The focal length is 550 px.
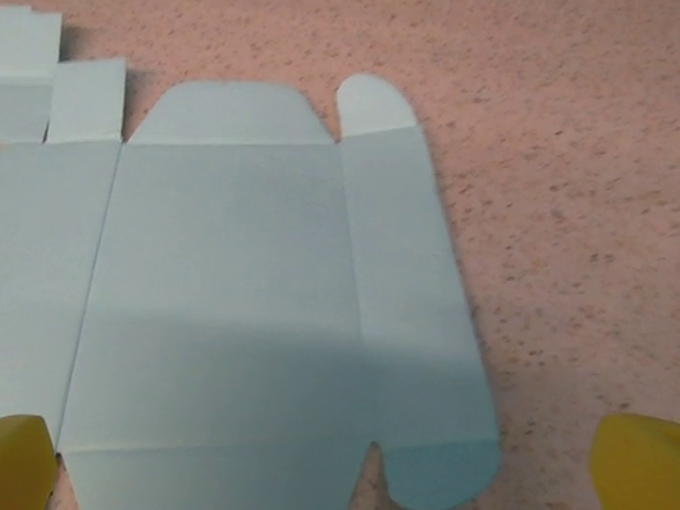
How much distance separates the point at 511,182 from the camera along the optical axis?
25.5cm

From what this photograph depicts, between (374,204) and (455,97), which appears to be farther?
(455,97)

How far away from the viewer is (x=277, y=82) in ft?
0.931

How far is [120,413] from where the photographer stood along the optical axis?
0.180 m

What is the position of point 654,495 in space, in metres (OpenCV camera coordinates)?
(0.045, 0.034, 0.080)

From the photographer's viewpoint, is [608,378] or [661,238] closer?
[608,378]

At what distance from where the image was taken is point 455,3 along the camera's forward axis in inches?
13.53

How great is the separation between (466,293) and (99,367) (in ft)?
0.459

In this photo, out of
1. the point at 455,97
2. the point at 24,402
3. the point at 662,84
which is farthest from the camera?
the point at 662,84

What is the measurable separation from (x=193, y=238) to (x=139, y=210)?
1.14 inches

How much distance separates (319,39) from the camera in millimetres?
311

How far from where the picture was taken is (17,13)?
0.272m

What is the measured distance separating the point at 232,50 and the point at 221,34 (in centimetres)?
1.7

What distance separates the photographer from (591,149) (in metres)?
0.272

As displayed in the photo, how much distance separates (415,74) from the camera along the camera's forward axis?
11.75 inches

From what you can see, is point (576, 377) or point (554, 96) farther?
point (554, 96)

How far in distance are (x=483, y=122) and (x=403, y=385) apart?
0.150 meters

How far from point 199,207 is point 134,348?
6.8 centimetres

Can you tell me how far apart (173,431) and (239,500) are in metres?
0.032

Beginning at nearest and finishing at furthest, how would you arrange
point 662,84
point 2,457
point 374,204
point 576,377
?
point 2,457 → point 576,377 → point 374,204 → point 662,84

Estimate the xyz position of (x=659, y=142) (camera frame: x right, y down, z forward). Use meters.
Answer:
(0.161, -0.057, 0.279)

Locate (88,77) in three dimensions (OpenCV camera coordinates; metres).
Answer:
(-0.123, -0.087, 0.257)

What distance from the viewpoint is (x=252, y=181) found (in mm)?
244
